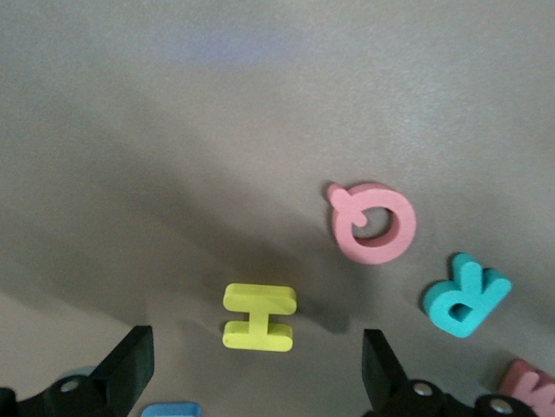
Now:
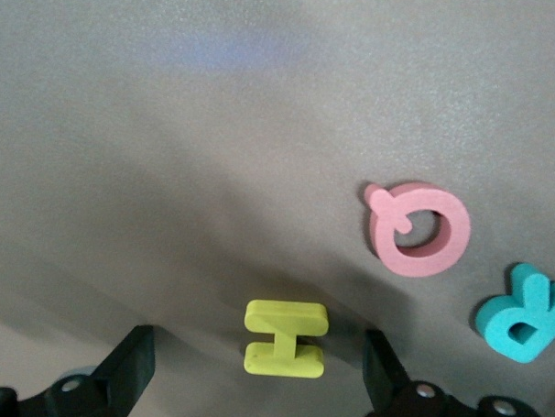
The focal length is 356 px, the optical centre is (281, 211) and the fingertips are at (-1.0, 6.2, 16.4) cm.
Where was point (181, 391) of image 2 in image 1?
[166, 362]
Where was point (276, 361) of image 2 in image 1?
[251, 337]
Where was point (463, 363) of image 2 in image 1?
[413, 339]
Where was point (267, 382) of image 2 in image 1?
[243, 355]
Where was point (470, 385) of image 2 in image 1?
[419, 358]
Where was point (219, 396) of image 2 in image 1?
[200, 367]
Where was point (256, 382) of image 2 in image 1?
[234, 354]
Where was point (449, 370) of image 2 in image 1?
[401, 345]
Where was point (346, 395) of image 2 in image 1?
[313, 366]
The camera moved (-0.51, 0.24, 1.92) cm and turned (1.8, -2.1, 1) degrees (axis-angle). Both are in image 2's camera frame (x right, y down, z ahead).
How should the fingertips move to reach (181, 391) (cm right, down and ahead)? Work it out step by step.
Match in image 1: (166, 362)
Lens distortion: small, but the parallax is too slight for a reliable depth
Depth by eye ≈ 15.4 cm
Right of the camera = (x - centre x) * depth / focal length = (181 - 281) * 15.4 / 356 = -4.3 cm
Down from the camera = (y - centre y) * depth / focal length = (391 - 211) * 15.4 / 356 = 7.8 cm
Offset = (right, down, depth) - fingertips = (-4.3, 7.8, 15.4) - (-1.0, 6.2, 16.4) = (-3.3, 1.6, -1.0) cm
Would the fingertips close on that exact spot? maybe
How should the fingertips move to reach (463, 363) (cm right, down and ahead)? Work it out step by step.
Match in image 1: (413, 339)
Lens distortion: small
Corrected for the turn = (413, 339) rotated by (-1.8, 2.1, -1) degrees = (432, 351)
Disparity in x = 432 - 463 = -31 px
Pixels from centre = 432 - 281 = 151 px
Depth = (focal length * move right - pixels from centre * move ahead) / disparity = (356 * (-0.51) - 151 * 1.92) / (-31) = (-181.56 - 289.92) / (-31) = -471.48 / (-31) = 15.2 cm
Right of the camera = (x - centre x) * depth / focal length = (463 - 281) * 15.2 / 356 = 7.8 cm
Down from the camera = (y - centre y) * depth / focal length = (363 - 211) * 15.2 / 356 = 6.5 cm
Offset = (right, down, depth) - fingertips = (7.8, 6.5, 15.2) - (-1.0, 6.2, 16.4) = (8.8, 0.3, -1.2) cm
Would the fingertips close on that exact spot? no
